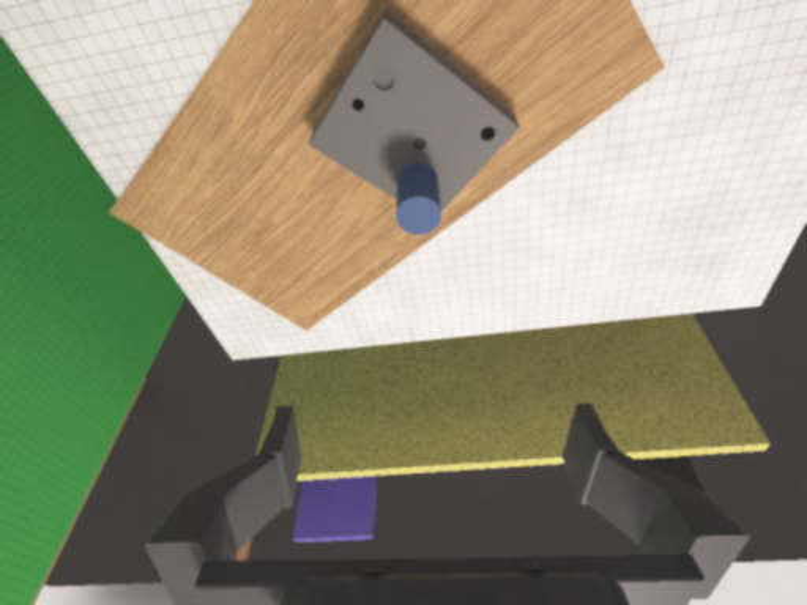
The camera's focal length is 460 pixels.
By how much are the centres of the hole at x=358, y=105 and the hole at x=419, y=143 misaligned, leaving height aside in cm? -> 6.8 cm
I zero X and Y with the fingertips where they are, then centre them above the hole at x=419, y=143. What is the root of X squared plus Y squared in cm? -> 7.3 cm
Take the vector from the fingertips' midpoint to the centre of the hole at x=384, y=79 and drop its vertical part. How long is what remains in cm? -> 3.4 cm
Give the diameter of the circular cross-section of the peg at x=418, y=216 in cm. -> 4.3 cm
